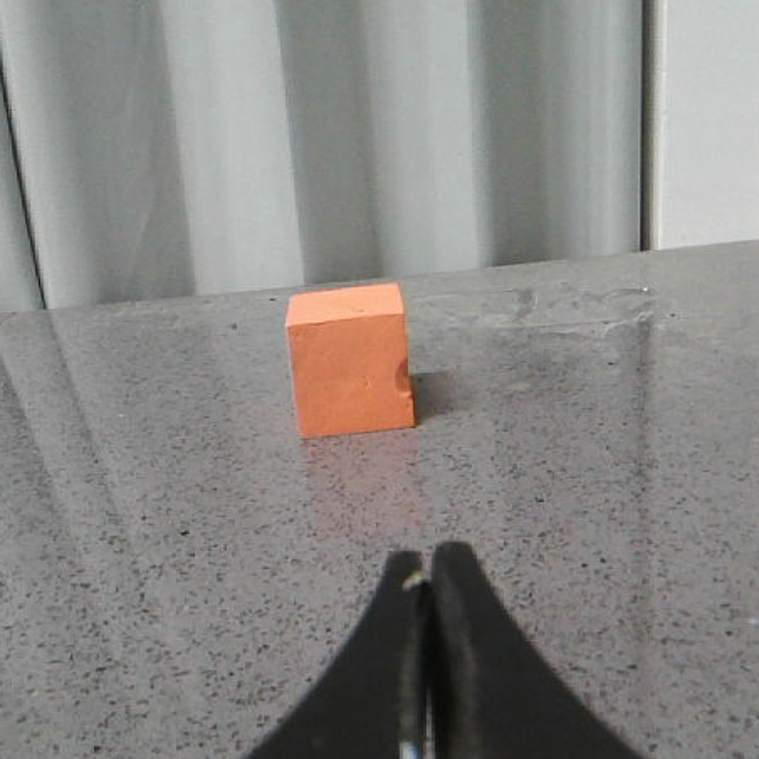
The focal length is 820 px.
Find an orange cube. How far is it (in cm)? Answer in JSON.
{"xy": [348, 331], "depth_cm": 39.2}
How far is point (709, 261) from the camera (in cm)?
65.0
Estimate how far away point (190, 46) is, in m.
0.669
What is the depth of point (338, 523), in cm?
32.3
